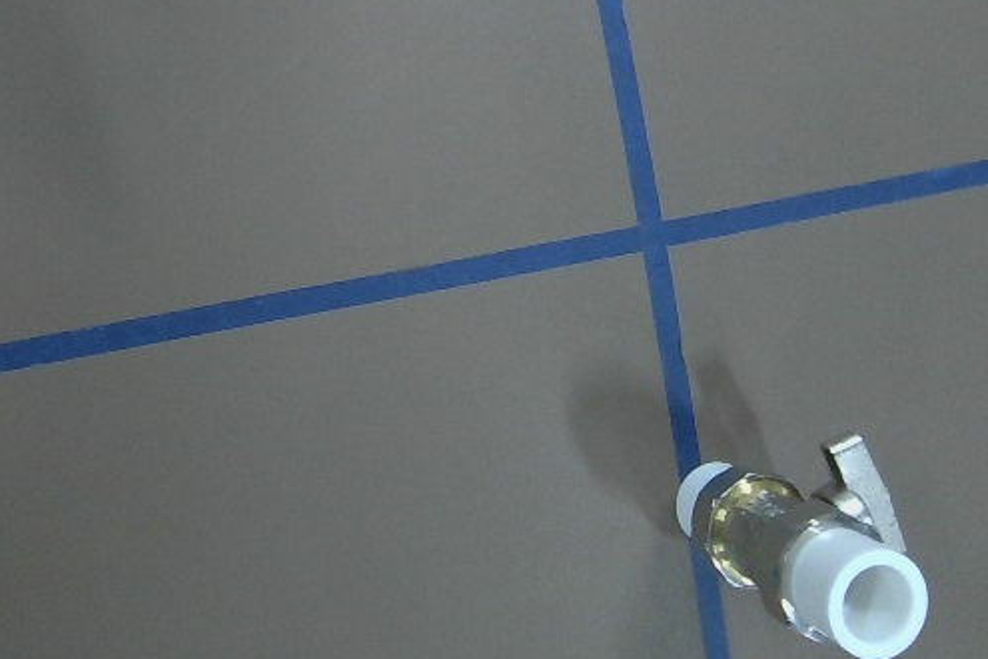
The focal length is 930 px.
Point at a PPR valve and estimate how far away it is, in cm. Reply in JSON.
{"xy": [831, 570], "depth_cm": 27.4}
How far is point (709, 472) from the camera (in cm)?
35.7
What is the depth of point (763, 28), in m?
0.366
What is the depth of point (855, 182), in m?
0.372
